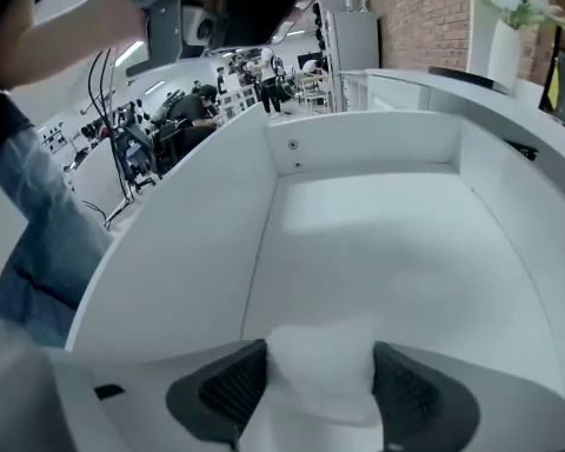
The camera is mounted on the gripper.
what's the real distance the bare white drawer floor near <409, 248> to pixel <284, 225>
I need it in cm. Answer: 13.6 cm
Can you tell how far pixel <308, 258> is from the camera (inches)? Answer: 6.6 in
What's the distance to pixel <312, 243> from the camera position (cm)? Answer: 17.9 cm
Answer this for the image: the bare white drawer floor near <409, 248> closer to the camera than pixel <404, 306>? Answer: No
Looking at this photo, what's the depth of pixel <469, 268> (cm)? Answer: 10.4 cm
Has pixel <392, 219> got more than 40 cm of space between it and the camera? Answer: No
